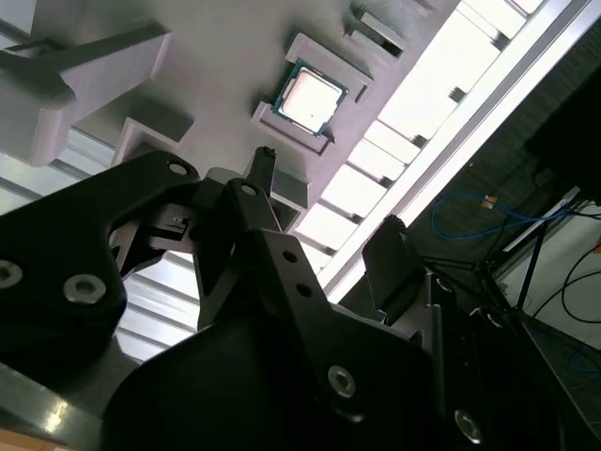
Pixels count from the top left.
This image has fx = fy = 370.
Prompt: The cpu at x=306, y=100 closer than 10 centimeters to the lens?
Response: no

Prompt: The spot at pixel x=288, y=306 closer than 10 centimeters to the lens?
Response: yes

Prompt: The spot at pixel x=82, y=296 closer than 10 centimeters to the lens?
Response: yes

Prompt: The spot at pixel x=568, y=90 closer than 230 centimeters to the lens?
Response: yes

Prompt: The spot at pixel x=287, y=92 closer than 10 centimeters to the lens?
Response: no

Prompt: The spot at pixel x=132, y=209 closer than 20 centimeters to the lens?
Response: yes

